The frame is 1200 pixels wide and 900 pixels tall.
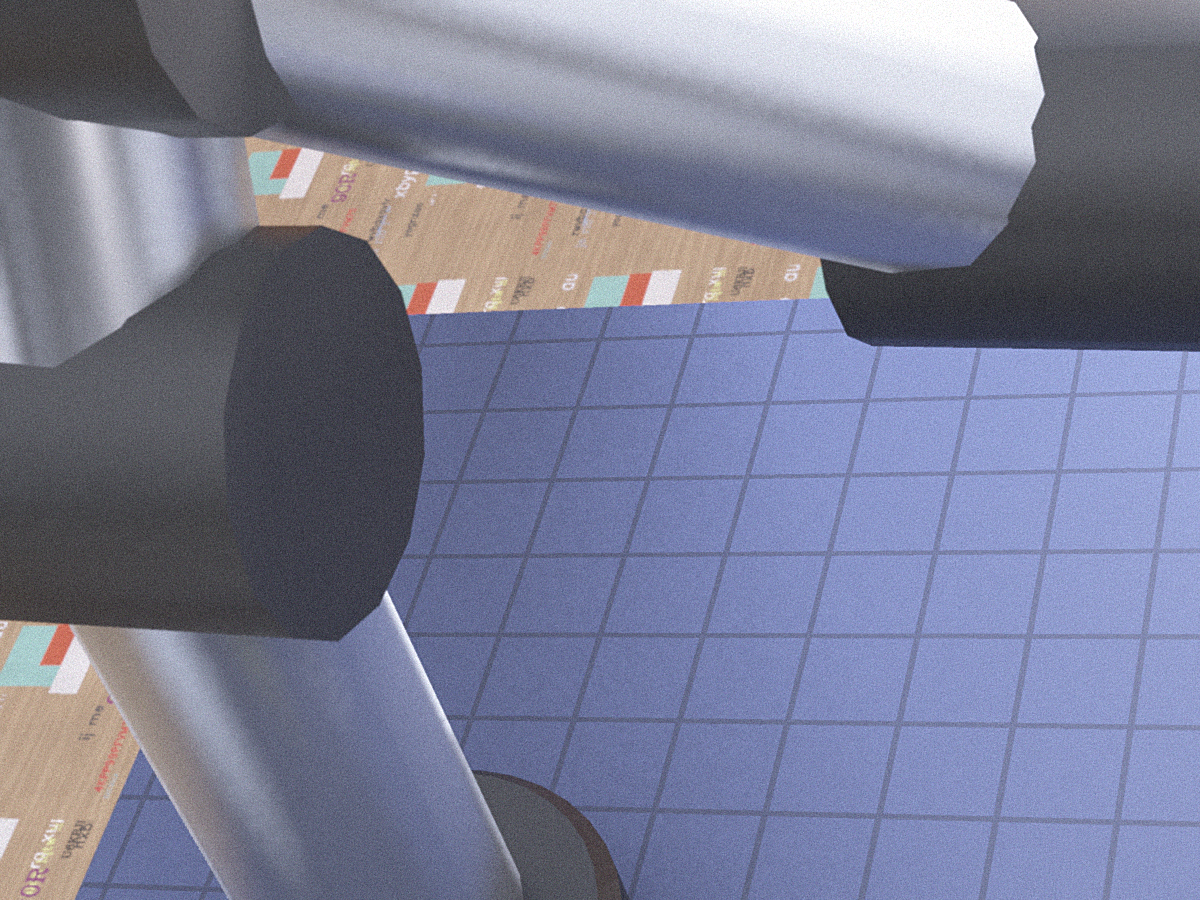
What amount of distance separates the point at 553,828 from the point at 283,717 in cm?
10.8

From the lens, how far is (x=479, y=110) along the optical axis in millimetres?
485

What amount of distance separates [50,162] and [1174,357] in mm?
342

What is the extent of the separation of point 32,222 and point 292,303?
0.144 ft

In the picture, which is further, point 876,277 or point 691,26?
point 876,277

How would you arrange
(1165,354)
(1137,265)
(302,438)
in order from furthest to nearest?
(1165,354)
(1137,265)
(302,438)

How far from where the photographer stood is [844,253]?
0.53m

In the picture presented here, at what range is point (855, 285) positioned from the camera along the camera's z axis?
54.3 centimetres

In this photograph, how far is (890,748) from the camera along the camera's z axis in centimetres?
65.2

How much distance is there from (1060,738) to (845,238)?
16.7cm

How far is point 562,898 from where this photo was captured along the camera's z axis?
601mm

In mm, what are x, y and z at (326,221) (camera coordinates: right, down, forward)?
(-215, -179, 2288)

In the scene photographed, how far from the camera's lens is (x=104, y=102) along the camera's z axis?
45.3cm

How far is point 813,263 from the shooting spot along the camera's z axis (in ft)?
6.87

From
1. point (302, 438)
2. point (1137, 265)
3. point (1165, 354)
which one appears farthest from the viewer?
point (1165, 354)

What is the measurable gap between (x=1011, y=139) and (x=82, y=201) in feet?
0.54

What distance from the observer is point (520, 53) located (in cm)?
48.2

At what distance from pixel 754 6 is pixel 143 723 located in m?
0.17

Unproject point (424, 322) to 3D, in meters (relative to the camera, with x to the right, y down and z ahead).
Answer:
(-0.048, -0.035, 0.805)

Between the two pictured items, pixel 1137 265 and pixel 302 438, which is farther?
pixel 1137 265

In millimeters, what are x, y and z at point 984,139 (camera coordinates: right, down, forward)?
(68, -55, 516)

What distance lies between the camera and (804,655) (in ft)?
2.23
